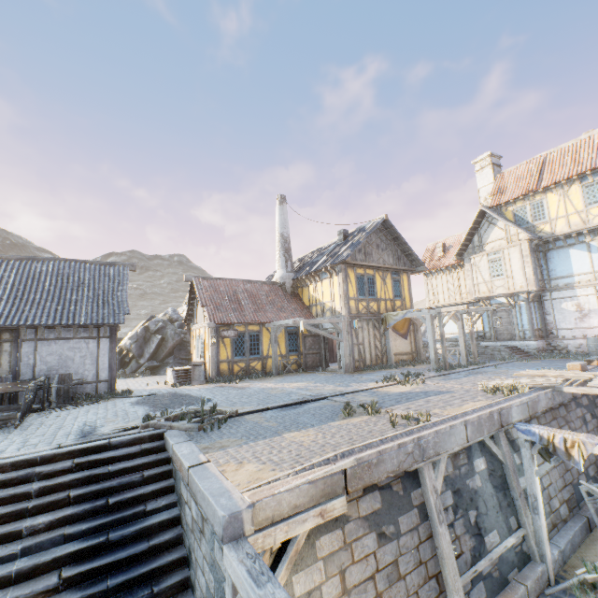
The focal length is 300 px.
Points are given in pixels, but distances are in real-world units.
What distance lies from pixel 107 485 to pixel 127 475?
1.29 feet

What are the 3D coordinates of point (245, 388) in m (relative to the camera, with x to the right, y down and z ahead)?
(-2.25, 3.74, 12.53)

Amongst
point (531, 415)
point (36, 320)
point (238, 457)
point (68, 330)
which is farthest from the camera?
point (68, 330)

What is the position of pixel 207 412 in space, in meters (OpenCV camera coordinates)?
(-2.43, 3.03, 7.98)

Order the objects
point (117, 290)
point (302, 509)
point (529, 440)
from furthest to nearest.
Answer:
point (117, 290) → point (529, 440) → point (302, 509)

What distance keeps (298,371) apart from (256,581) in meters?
14.5

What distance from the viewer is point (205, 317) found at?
1634 cm

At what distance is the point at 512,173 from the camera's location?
20.7m

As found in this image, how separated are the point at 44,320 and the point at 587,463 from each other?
60.4 ft

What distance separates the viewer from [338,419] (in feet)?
23.2

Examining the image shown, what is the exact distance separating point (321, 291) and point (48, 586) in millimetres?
15336

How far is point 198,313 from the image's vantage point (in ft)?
57.6

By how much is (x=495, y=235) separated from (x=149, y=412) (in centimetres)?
2201

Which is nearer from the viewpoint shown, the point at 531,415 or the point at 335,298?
the point at 531,415

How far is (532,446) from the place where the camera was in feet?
21.0

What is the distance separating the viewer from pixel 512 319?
18.8 m

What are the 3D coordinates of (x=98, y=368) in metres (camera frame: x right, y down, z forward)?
(-8.23, 2.86, 12.28)

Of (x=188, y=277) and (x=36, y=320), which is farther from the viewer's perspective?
(x=188, y=277)

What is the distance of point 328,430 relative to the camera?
6.27m

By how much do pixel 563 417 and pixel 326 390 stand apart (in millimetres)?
7183

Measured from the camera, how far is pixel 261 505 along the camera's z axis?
361cm

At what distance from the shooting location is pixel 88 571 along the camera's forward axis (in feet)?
14.5

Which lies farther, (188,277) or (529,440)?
(188,277)
